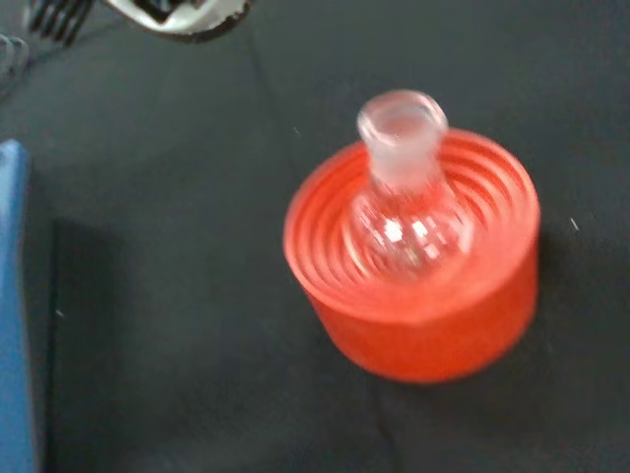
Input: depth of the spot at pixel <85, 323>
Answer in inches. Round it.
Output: The spot at pixel <85, 323> sits about 12 in away.
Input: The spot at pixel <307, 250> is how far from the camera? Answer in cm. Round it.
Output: I'd estimate 24 cm.
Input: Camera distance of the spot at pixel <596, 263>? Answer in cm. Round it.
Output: It's 25 cm away.
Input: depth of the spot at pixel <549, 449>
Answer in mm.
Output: About 210 mm.
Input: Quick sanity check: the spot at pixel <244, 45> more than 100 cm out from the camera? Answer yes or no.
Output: no
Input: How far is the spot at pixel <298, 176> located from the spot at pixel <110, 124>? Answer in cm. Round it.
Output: About 16 cm apart.
